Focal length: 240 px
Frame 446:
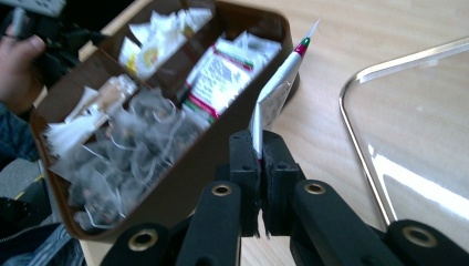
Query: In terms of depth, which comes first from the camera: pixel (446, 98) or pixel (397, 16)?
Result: pixel (446, 98)
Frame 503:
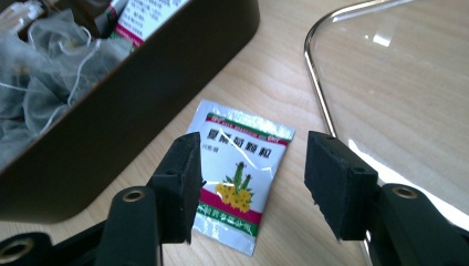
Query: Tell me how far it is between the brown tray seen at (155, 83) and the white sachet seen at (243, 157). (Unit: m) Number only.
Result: 0.071
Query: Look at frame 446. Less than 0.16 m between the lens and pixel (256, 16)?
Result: No.
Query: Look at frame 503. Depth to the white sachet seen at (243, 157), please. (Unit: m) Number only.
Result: 0.149
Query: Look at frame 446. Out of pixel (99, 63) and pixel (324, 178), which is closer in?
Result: pixel (324, 178)
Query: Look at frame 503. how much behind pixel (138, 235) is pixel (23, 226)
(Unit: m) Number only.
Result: 0.121
